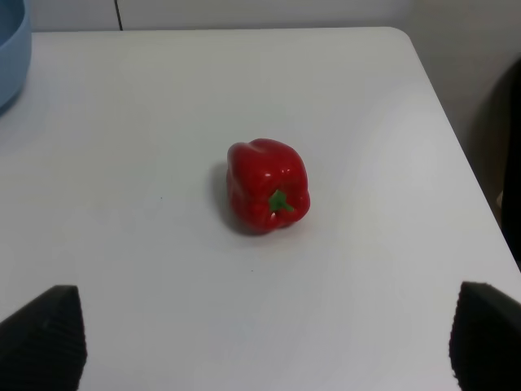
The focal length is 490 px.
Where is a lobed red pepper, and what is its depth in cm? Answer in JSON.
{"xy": [266, 177], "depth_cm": 41.5}
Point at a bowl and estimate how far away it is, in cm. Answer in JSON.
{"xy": [13, 64], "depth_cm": 47.7}
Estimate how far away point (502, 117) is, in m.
0.92
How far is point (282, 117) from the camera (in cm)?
55.4
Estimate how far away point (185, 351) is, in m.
0.38
